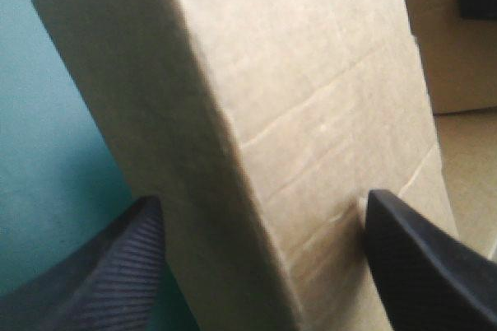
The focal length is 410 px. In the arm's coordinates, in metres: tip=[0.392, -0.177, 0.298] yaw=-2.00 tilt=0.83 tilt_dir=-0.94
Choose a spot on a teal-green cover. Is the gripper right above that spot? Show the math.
Teal-green cover: at (49, 144)
Going straight down, the gripper lands at: (265, 221)
Gap right in the picture ≈ -0.059 m
Gap up in the picture ≈ 0.074 m
Picture right, in the arm's axes = (cos(yaw), sin(yaw)) = (cos(-2.00), sin(-2.00)) = (-0.416, -0.909)
Picture up, in the arm's axes = (-sin(yaw), cos(yaw)) = (0.909, -0.416)
Move = gap right · picture right + gap up · picture up = -0.059 · (-0.416, -0.909) + 0.074 · (0.909, -0.416) = (0.092, 0.023) m
Target = tip + move = (0.392, -0.177) + (0.092, 0.023) = (0.484, -0.154) m
Length of the move = √(0.092² + 0.023²) = 0.095 m
Lined up (within 0.02 m)? 0.095 ≥ 0.02, so no
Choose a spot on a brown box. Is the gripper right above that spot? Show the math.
Brown box: at (304, 86)
Going straight down, the gripper lands at: (265, 221)
Gap right in the picture ≈ 0.000 m
Gap up in the picture ≈ 0.034 m
Picture right, in the arm's axes = (cos(yaw), sin(yaw)) = (cos(-2.00), sin(-2.00)) = (-0.416, -0.909)
Picture up, in the arm's axes = (-sin(yaw), cos(yaw)) = (0.909, -0.416)
Move = gap right · picture right + gap up · picture up = 0.000 · (-0.416, -0.909) + 0.034 · (0.909, -0.416) = (0.031, -0.014) m
Target = tip + move = (0.392, -0.177) + (0.031, -0.014) = (0.423, -0.191) m
Length of the move = √(0.031² + (-0.014)²) = 0.034 m
Lined up (within 0.02 m)? 0.034 ≥ 0.02, so no
